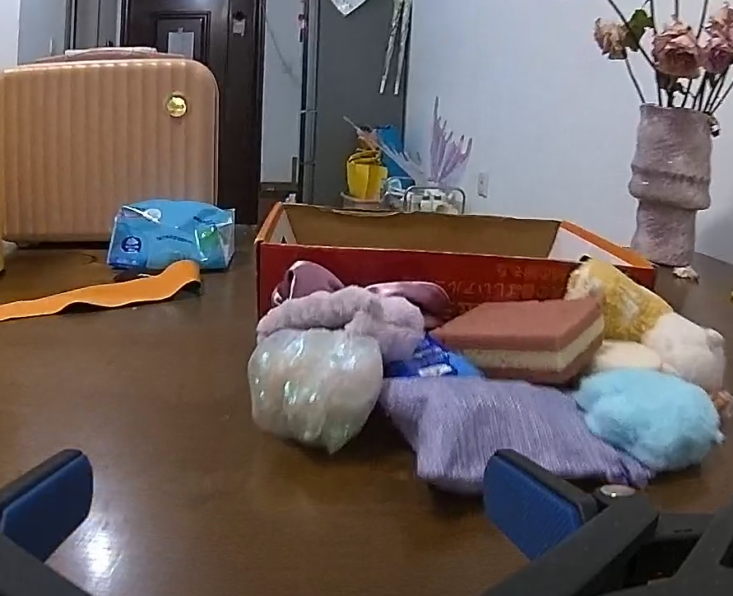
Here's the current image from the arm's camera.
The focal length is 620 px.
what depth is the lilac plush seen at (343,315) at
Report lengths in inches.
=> Roughly 13.4 in.
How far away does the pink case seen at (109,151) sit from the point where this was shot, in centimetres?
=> Roughly 68.1 cm.
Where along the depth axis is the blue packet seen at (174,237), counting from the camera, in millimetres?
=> Roughly 622 mm.
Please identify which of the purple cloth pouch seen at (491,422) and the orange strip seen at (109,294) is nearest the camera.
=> The purple cloth pouch.
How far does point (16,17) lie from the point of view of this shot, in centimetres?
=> Roughly 232.3 cm.
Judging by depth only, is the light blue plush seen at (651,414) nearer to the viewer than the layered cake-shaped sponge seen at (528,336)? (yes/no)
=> Yes.
